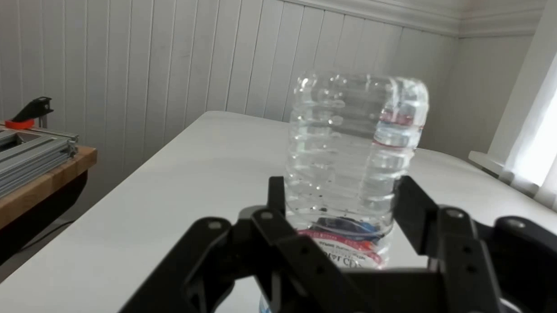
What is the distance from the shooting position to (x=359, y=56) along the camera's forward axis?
1.363 m

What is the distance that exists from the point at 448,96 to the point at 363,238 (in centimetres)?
138.7

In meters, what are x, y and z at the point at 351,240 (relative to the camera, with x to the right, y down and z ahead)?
(0.038, 0.044, 0.173)

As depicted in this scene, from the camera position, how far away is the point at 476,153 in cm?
98.5

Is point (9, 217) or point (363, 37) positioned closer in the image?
point (9, 217)

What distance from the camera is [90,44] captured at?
4.220 ft

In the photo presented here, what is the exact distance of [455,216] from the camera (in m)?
0.121

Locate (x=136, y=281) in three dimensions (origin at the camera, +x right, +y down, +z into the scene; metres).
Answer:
(-0.114, 0.101, 0.267)

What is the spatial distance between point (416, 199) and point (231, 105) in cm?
129.6

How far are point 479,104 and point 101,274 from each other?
4.109ft

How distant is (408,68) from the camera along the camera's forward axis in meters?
1.391

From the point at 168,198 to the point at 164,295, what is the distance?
1.143ft

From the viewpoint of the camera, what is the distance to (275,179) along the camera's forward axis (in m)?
0.157

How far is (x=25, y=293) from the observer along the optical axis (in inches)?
9.36

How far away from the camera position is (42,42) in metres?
1.278

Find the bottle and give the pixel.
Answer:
(350, 127)

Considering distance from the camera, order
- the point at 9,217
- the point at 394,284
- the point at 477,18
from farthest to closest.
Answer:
the point at 477,18, the point at 9,217, the point at 394,284

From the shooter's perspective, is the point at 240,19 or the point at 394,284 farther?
the point at 240,19
